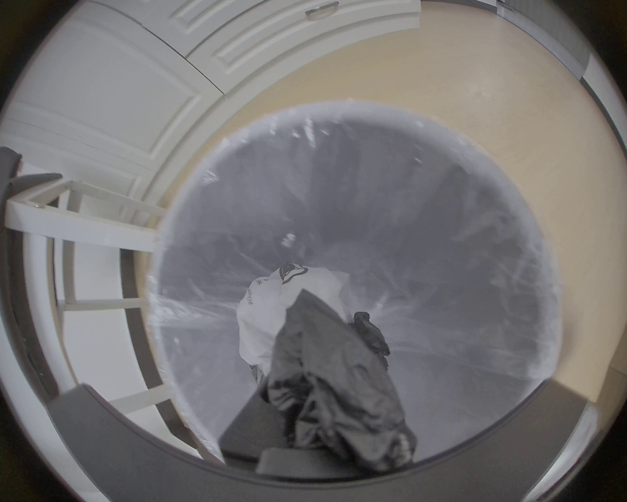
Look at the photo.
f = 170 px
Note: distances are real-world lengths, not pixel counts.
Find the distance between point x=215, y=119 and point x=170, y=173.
29.8 centimeters
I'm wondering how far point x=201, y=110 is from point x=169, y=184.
37.2 centimeters
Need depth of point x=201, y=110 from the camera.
39.0 centimeters
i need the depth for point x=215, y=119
45.5 centimeters
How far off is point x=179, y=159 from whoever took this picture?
51.3 centimeters
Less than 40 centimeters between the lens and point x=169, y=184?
no
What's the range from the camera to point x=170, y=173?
53.7 centimeters
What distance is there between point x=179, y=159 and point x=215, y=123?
20.9 centimeters
